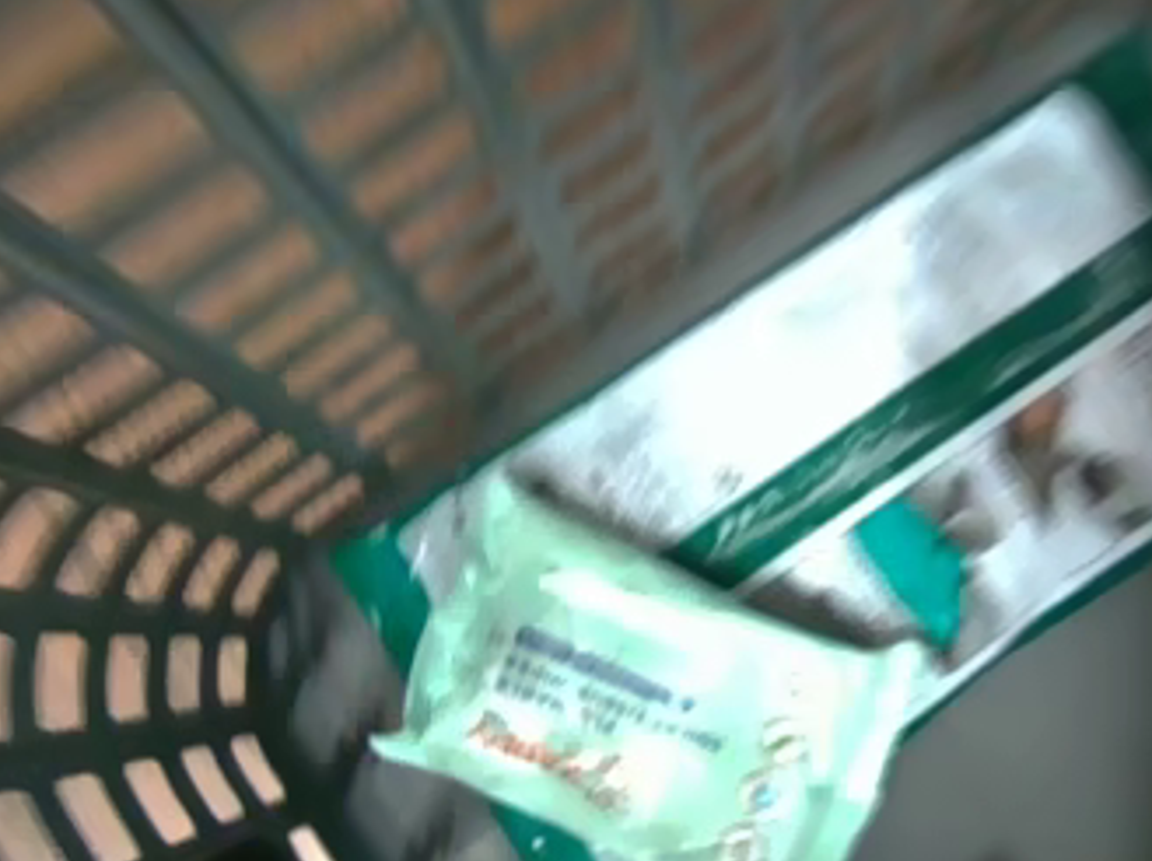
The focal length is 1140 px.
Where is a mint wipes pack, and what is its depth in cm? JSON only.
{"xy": [632, 708], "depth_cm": 29.8}
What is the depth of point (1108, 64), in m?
0.352
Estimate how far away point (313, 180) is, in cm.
19.2
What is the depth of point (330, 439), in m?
0.280
